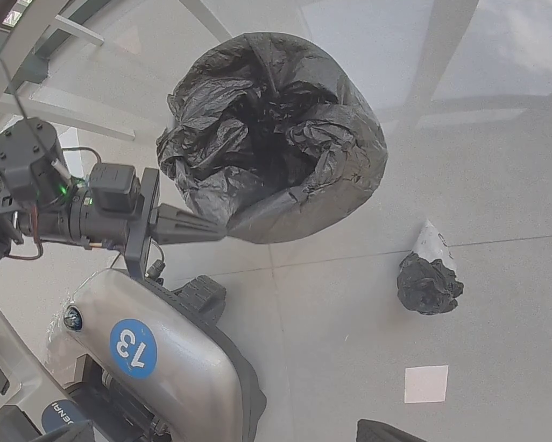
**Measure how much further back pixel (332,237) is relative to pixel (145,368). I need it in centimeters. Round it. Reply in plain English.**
The gap is 19 centimetres.

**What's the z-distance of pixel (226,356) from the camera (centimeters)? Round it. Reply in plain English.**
Maybe 37 centimetres.

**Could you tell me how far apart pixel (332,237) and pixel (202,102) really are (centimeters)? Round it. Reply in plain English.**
Looks like 33 centimetres.

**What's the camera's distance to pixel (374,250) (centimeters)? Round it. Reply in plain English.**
About 51 centimetres.

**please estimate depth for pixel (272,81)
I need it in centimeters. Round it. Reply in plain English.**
34 centimetres or so.

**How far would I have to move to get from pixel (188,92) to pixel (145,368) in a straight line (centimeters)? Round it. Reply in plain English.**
Estimated: 40 centimetres.

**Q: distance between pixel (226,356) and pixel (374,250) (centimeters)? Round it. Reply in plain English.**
They're about 32 centimetres apart.

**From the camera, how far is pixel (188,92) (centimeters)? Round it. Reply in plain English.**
Estimated at 34 centimetres.

